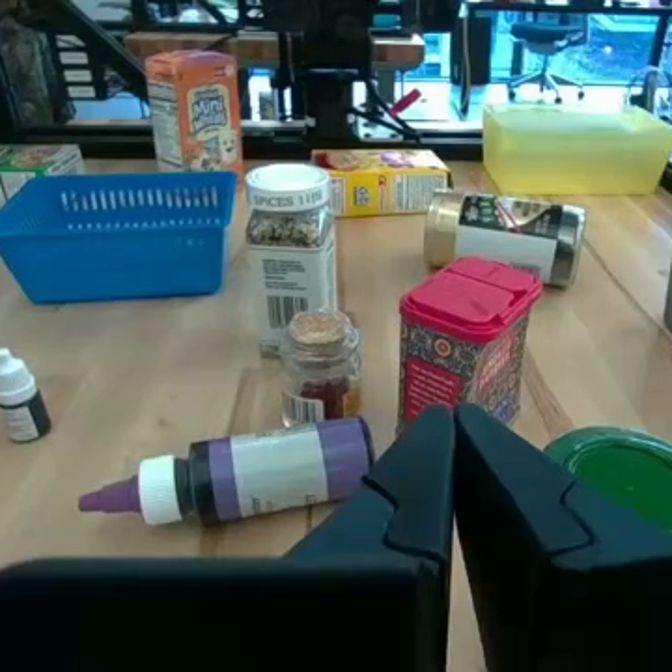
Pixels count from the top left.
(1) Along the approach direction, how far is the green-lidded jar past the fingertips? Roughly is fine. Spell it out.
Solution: Three centimetres
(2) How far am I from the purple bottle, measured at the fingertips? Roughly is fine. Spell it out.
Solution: Sixteen centimetres
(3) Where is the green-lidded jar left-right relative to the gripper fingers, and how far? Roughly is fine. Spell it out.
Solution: Right by four centimetres
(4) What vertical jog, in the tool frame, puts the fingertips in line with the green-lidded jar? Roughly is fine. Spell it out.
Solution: Down by three centimetres
